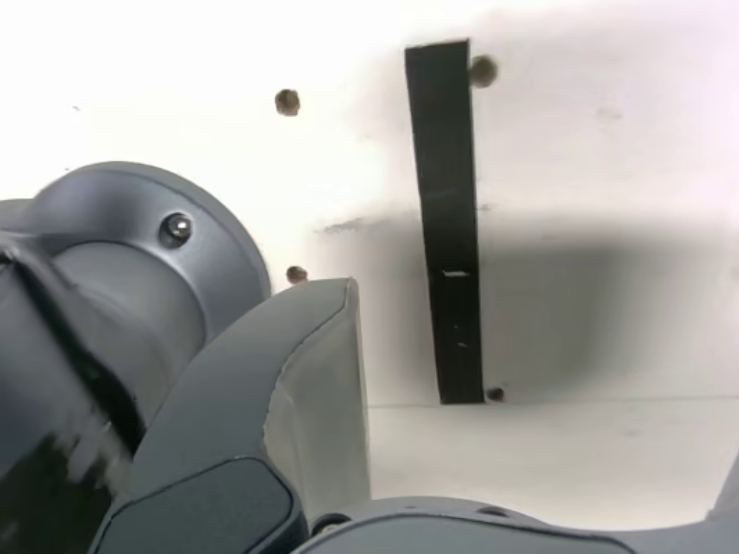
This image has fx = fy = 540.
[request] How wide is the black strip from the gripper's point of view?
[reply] about 2.0 cm
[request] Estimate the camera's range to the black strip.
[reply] about 20.0 cm
